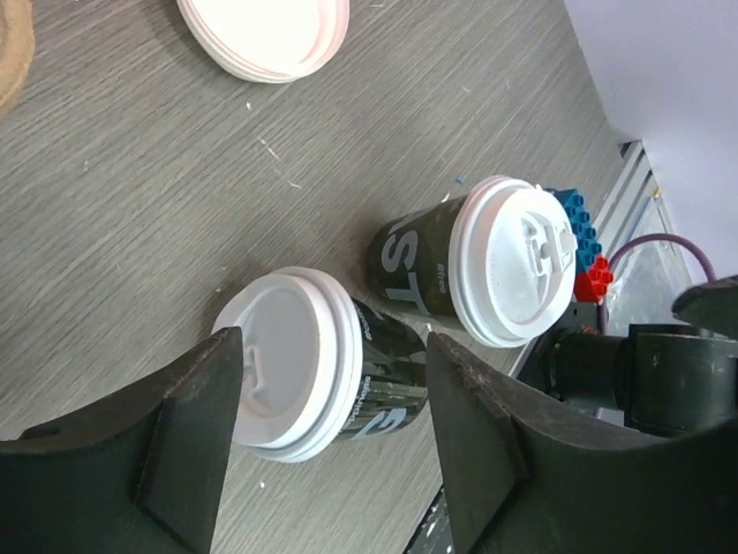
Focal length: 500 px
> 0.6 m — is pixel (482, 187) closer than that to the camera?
yes
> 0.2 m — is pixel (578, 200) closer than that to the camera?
no
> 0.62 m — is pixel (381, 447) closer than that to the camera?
yes
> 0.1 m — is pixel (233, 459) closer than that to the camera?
no
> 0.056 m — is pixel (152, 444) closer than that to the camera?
no
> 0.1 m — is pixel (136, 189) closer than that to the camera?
no
